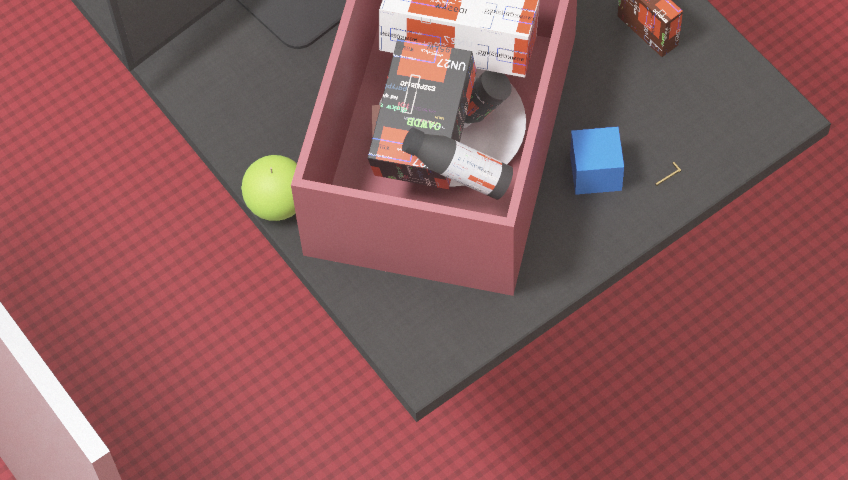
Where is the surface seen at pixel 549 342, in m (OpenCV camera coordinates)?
(0.208, 0.170, 3.492)

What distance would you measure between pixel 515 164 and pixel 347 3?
290 millimetres

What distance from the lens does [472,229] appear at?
2.39m

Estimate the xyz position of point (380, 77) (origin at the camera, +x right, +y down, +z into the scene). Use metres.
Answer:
(-0.055, -0.206, 2.665)

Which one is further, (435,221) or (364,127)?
(364,127)

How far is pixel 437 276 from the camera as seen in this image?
251.5cm

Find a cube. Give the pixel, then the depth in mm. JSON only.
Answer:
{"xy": [596, 160], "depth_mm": 2533}

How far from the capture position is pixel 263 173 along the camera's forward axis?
252.2cm

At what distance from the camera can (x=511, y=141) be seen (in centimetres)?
259.6

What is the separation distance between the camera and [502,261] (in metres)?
2.44

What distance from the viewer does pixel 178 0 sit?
8.391 feet

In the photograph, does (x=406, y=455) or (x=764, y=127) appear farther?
(x=406, y=455)

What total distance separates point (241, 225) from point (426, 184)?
117.3 centimetres

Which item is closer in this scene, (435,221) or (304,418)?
(435,221)

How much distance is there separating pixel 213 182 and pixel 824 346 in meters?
1.08

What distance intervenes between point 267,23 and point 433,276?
42.7 cm

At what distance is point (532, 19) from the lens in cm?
250.5

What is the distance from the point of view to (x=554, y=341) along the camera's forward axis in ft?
11.46
